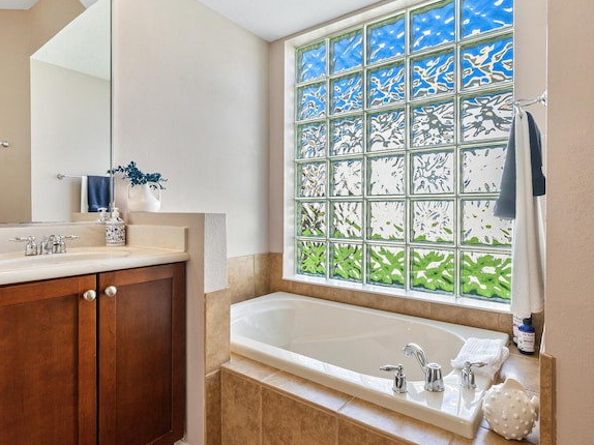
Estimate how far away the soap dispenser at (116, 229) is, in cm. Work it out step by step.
Edges: (115, 207), (115, 246)
True size ≈ 19.9 cm
Size in the image = 246 − 207 = 39 px
Focal length ≈ 340 px
Distance from the camera = focal length × true size / size in the image = 340 × 19.9 / 39 = 173.5 cm
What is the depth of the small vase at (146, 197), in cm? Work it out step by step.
Edges: (126, 197), (161, 197)
True size ≈ 18.3 cm
Size in the image = 161 − 126 = 35 px
Distance from the camera = focal length × true size / size in the image = 340 × 18.3 / 35 = 177.8 cm
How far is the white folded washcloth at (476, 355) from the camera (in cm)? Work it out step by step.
Edges: (451, 360), (506, 360)
True size ≈ 23.0 cm
Size in the image = 506 − 451 = 55 px
Distance from the camera = focal length × true size / size in the image = 340 × 23.0 / 55 = 142.2 cm
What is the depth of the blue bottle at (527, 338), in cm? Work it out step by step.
Edges: (526, 317), (526, 354)
True size ≈ 17.3 cm
Size in the image = 354 − 317 = 37 px
Distance from the camera = focal length × true size / size in the image = 340 × 17.3 / 37 = 159.0 cm
